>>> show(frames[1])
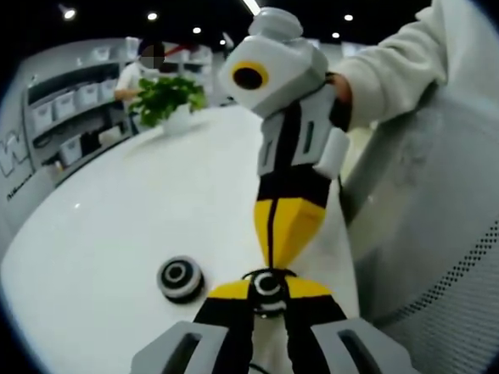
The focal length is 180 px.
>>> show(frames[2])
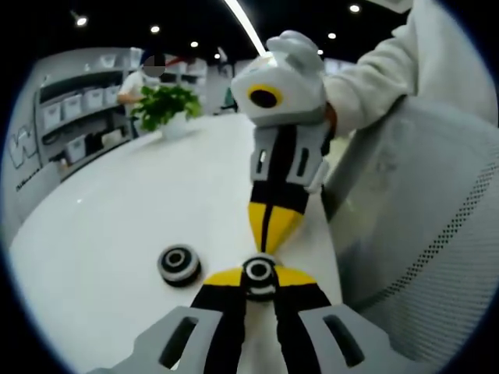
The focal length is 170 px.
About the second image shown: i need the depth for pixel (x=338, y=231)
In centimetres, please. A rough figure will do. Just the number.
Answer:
20
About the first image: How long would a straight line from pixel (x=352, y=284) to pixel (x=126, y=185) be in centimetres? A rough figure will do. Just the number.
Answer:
45
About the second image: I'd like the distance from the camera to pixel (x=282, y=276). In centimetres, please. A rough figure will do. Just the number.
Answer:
9
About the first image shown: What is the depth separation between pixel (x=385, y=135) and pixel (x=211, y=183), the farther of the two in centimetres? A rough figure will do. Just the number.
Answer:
12
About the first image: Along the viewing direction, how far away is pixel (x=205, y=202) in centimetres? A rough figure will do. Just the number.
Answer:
26
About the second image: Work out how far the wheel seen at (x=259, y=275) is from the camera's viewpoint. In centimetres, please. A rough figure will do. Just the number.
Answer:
12
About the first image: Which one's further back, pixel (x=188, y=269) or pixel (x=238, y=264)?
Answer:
pixel (x=238, y=264)
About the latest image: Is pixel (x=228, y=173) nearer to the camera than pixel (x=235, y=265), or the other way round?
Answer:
pixel (x=235, y=265)
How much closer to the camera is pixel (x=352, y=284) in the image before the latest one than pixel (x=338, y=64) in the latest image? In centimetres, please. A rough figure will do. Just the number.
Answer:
345
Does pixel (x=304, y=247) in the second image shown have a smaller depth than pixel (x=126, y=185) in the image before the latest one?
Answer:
yes
